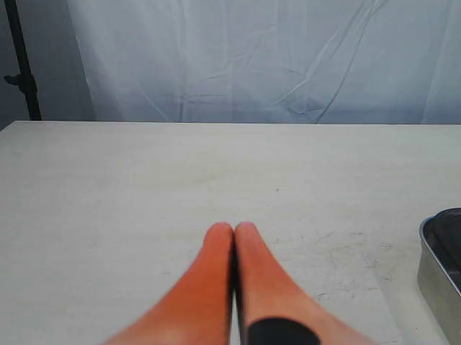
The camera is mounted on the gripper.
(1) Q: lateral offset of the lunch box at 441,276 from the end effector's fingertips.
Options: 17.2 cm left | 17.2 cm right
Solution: 17.2 cm right
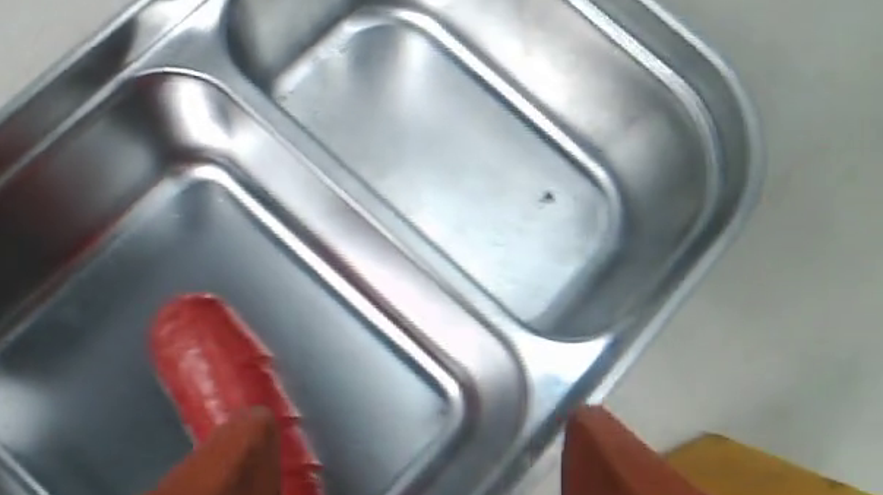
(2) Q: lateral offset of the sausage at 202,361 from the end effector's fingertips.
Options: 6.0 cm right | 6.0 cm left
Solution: 6.0 cm left
